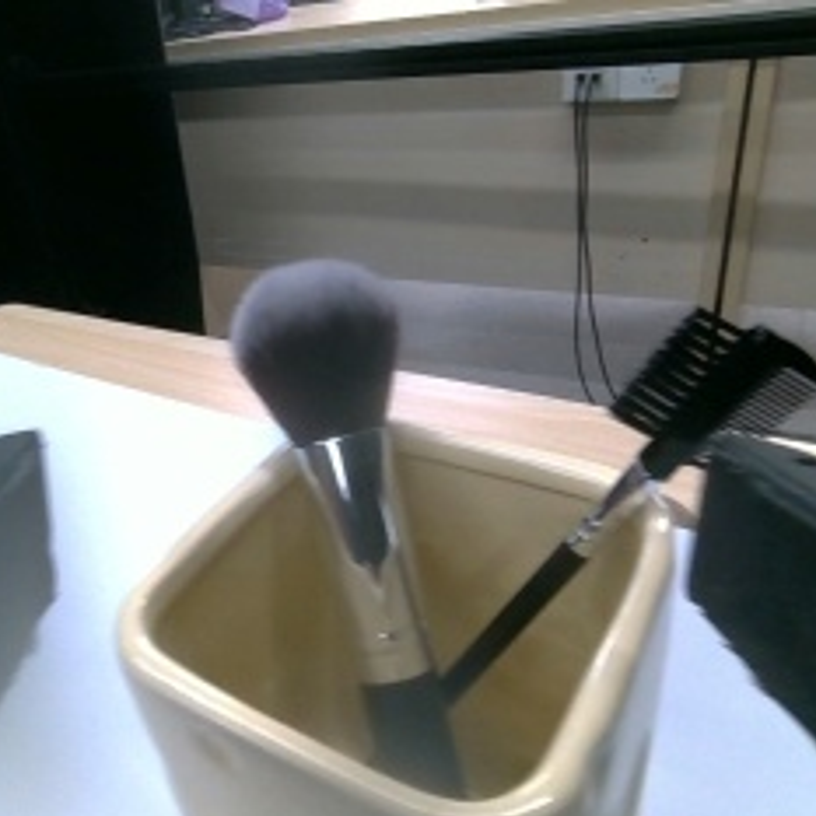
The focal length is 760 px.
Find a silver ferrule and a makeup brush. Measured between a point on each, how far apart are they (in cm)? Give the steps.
Silver ferrule: at (344, 464), depth ≈ 15.8 cm
Makeup brush: at (313, 334), depth ≈ 15.2 cm
Gap in the image plane ≈ 2.7 cm
Depth gap = 15.8 - 15.2 = 0.6 cm
Total distance = sqrt(gap in the image plane^2 + depth gap^2) = sqrt(2.7^2 + 0.6^2) = 2.8 cm
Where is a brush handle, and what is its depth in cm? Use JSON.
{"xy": [408, 705], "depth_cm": 15.0}
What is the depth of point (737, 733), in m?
0.209
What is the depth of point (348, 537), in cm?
15.7
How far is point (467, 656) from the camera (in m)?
0.155
